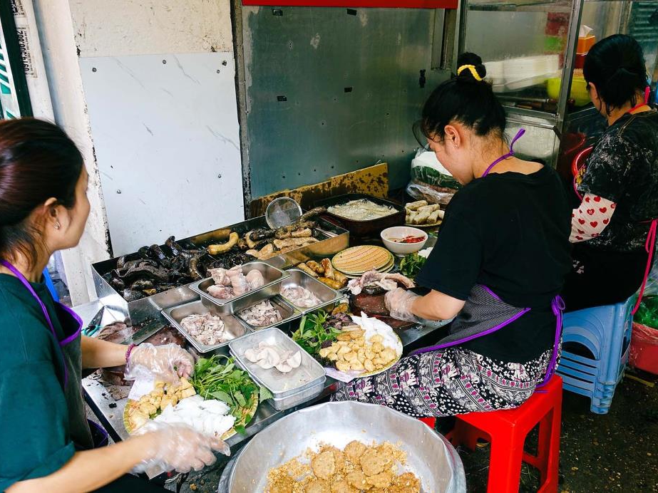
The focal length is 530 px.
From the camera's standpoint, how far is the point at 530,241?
205 cm

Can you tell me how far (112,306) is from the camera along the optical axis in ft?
8.90

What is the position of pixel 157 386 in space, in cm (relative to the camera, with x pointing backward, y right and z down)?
(-206, -67, 55)

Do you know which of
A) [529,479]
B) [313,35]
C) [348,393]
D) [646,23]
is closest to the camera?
[348,393]

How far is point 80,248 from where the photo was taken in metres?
3.74

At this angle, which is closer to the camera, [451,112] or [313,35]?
[451,112]

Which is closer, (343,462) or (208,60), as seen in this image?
(343,462)

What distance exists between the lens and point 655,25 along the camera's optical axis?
474 centimetres

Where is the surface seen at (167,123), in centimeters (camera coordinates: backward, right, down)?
(-325, -99, -76)

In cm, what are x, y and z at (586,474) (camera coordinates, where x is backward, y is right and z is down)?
(-306, 150, 133)

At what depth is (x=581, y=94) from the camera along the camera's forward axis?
4.13 meters

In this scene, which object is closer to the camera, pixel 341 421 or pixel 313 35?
pixel 341 421

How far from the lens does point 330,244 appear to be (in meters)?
3.38

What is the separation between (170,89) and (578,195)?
2.66m

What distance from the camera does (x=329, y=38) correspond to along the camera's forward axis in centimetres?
388

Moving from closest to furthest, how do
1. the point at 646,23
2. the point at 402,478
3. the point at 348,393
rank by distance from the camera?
the point at 402,478 < the point at 348,393 < the point at 646,23

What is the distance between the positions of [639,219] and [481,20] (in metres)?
2.36

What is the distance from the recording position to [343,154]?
433 cm

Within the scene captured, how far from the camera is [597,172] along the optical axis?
2.99m

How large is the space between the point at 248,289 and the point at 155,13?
5.47ft

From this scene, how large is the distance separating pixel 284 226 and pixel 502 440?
194 cm

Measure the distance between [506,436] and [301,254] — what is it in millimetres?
1534

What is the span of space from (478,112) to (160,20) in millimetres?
1968
